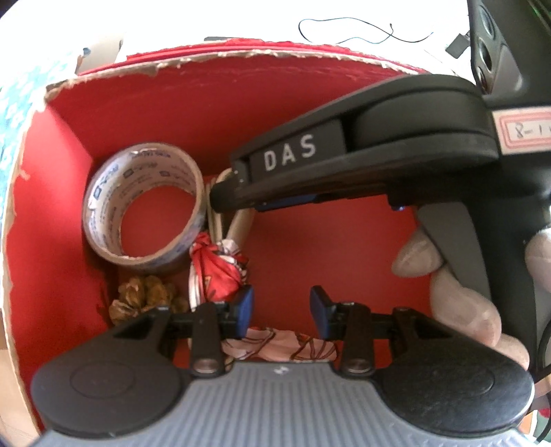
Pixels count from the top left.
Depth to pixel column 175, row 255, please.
14.1 cm
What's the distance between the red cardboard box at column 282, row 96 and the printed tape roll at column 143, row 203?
13.7 cm
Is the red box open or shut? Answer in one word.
Open
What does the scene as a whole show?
The camera looks down into a red container holding a ring-shaped roll, a lumpy brown item and some crinkled red and pale items. A black gripper reaches in from the bottom edge, and another black device with white lettering extends in from the right. A light surface with a thin dark cable is visible beyond the container.
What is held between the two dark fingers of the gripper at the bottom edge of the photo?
Nothing is held between them; the fingers are apart.
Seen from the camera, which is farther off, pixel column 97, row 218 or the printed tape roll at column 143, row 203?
the printed tape roll at column 143, row 203
